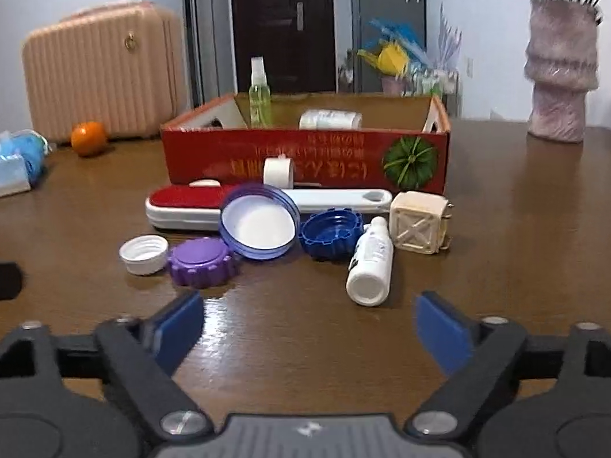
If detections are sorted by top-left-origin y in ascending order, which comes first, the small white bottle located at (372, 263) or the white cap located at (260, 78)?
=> the white cap
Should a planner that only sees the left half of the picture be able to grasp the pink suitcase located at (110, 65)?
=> yes
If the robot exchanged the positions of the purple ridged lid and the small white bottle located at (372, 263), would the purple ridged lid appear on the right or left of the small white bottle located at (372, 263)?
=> right
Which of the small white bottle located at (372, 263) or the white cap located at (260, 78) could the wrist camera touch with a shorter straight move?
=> the small white bottle
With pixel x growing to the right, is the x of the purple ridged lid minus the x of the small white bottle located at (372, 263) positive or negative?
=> negative
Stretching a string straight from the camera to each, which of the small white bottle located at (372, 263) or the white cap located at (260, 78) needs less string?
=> the small white bottle
